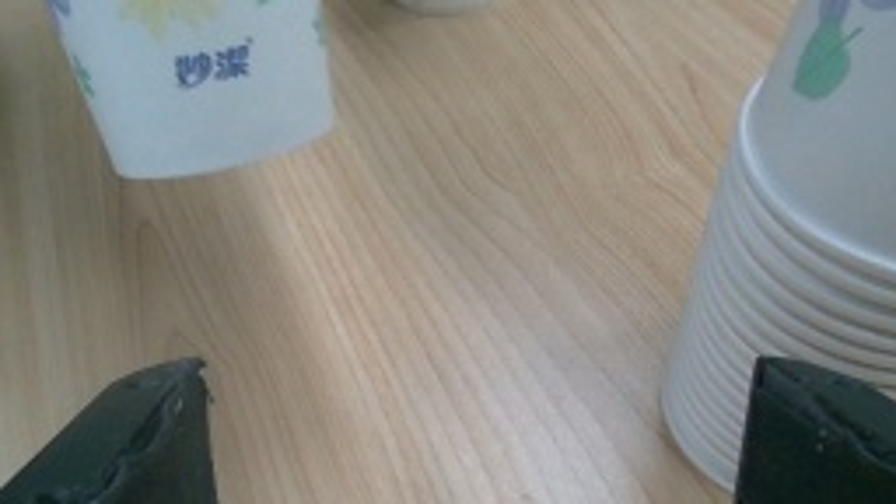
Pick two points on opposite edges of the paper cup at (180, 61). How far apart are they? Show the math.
Actual size ≈ 5.3 cm
Edges: (71, 61), (323, 61)
Size in pixels = 323 − 71 = 252 px
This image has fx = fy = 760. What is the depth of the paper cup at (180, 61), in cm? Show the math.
Depth = focal length × actual size / size in pixels = 760 × 5.3 / 252 = 16.0 cm
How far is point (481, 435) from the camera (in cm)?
22.5
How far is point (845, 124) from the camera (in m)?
0.12
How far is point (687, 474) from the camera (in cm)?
21.1
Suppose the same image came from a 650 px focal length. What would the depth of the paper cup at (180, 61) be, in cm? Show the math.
Depth = focal length × actual size / size in pixels = 650 × 5.3 / 252 = 13.7 cm
